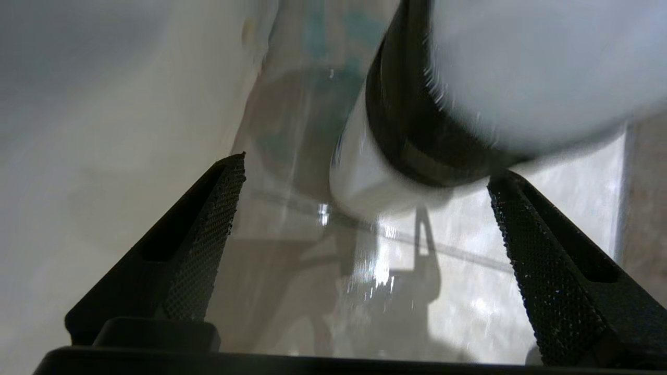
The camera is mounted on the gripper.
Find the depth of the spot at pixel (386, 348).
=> 0.243 m
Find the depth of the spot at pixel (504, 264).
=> 0.265 m
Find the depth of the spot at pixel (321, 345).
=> 0.239 m
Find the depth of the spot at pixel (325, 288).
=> 0.247 m
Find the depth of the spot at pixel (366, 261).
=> 0.253 m
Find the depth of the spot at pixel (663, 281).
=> 0.223 m
